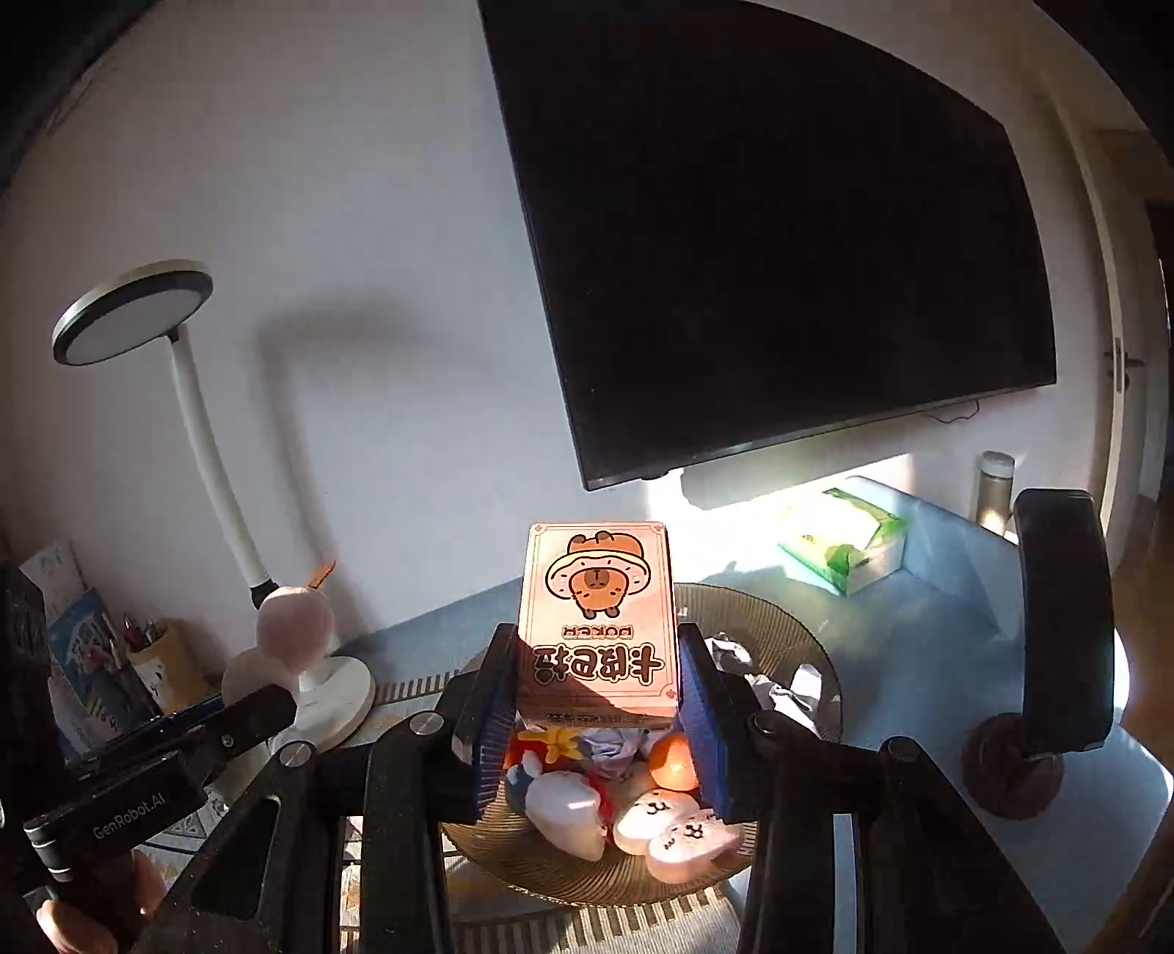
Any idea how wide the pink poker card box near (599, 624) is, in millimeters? about 40 mm
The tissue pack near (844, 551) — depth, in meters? about 0.405 m
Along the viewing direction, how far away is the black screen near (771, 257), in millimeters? about 340 mm
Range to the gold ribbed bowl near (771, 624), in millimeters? about 310 mm
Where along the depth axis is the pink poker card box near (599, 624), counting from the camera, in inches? about 4.4 in
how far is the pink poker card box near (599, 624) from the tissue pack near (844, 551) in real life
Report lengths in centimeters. about 38.7 cm
